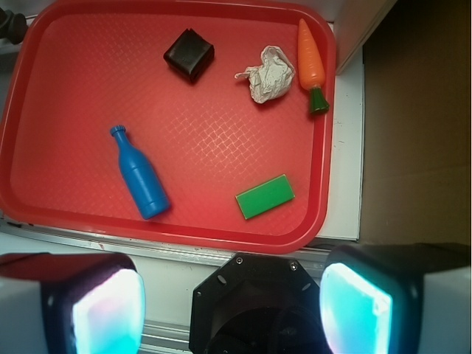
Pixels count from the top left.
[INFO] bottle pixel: (140, 177)
